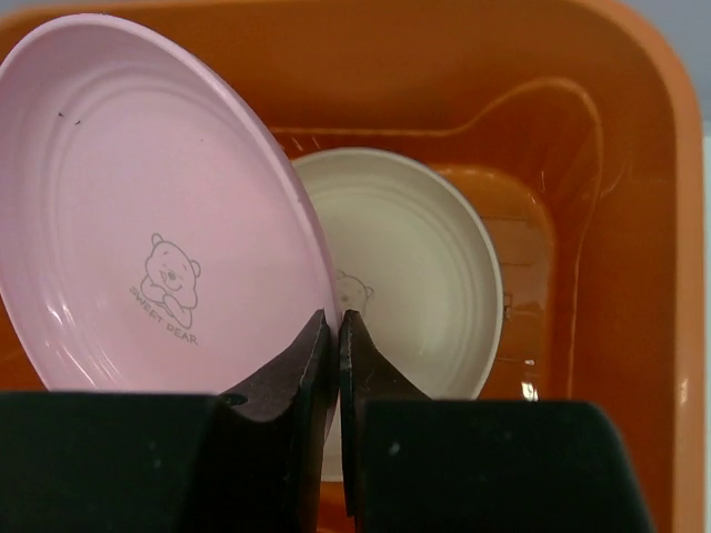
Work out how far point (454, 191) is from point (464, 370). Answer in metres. 0.095 metres
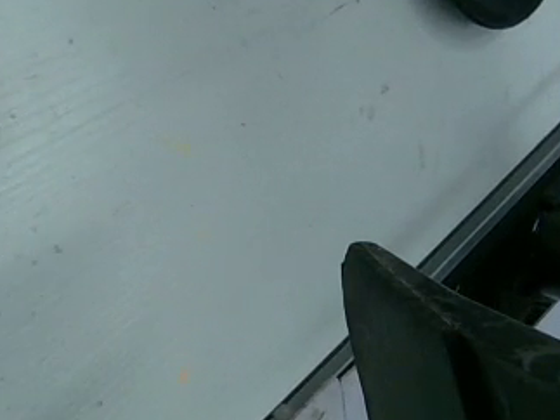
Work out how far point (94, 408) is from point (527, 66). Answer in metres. 0.342 metres
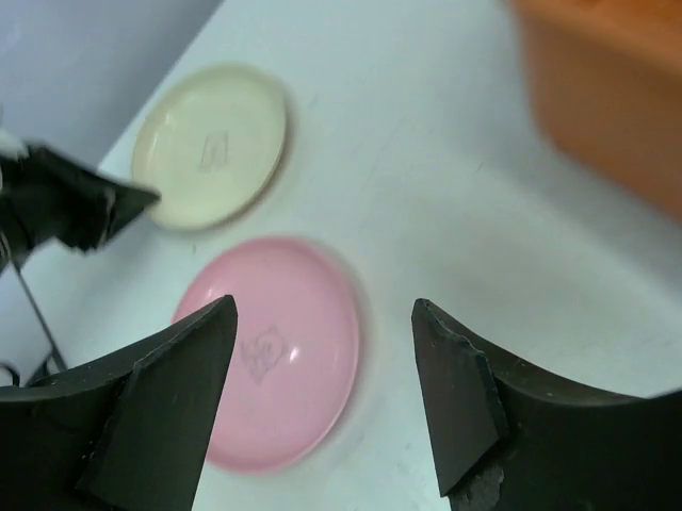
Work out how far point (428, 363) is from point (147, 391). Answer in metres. 0.079 metres
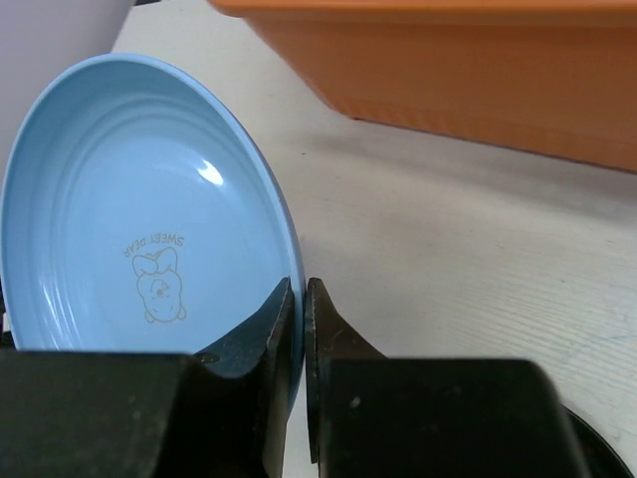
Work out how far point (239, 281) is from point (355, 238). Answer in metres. 0.171 metres
